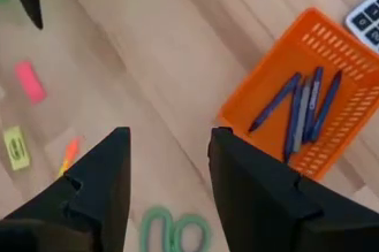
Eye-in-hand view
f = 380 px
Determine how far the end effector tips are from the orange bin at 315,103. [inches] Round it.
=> 14 in
